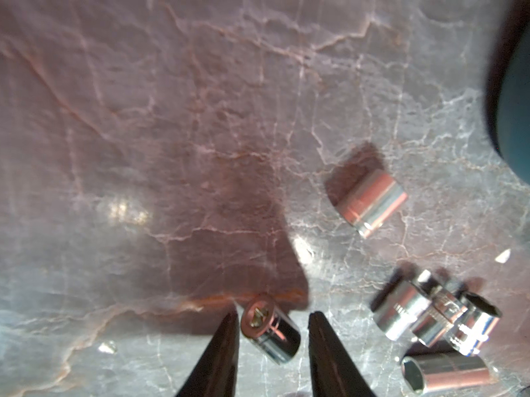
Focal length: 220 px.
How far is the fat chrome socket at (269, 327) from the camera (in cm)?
8.1
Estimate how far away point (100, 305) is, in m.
0.081
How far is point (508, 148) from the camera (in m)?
0.079
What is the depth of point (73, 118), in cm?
6.0
